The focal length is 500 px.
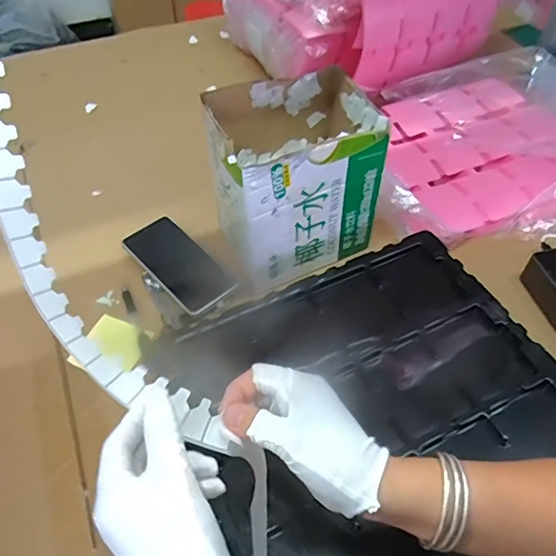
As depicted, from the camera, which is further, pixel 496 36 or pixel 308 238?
pixel 496 36

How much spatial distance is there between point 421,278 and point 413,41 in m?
0.486

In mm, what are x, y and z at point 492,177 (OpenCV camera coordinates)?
(321, -150, 749)

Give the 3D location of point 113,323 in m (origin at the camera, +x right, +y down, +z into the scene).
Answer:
(-0.209, 0.058, 0.637)

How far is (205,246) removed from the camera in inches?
27.72

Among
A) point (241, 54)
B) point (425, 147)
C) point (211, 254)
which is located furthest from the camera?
point (241, 54)

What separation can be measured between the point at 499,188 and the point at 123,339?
22.24 inches

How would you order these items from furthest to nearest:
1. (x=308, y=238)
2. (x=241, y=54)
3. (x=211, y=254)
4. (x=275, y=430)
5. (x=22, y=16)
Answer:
(x=22, y=16) → (x=241, y=54) → (x=211, y=254) → (x=308, y=238) → (x=275, y=430)

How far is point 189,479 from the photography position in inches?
11.75

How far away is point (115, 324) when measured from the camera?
0.636 m

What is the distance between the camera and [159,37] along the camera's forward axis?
3.763 ft

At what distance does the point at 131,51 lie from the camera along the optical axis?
3.658 feet

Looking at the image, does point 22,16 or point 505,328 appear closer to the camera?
point 505,328

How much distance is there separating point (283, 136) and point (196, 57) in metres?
0.509

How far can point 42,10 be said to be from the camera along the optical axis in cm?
214.4

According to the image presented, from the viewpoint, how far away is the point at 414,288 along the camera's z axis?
591 mm

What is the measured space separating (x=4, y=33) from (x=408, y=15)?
198.4 centimetres

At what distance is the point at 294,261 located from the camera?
643 mm

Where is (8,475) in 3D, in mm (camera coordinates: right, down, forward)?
(-282, 207, 526)

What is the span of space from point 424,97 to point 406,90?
35 millimetres

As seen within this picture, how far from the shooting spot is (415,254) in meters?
0.616

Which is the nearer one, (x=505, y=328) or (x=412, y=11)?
(x=505, y=328)

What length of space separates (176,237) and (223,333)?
0.205 meters
